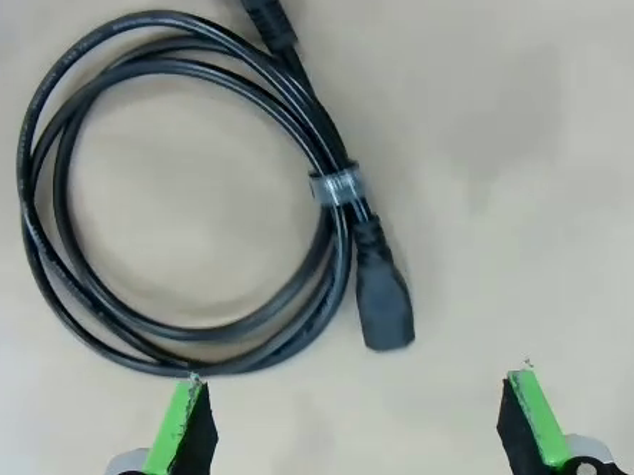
The spot at pixel (45,152) appears at a camera distance of 20.7 centimeters.
Of the spot at pixel (442,40) and the spot at pixel (209,444), the camera is closer to the spot at pixel (209,444).
The segment joining the spot at pixel (46,418) and the spot at pixel (123,135) has a length of 16.9 centimeters.
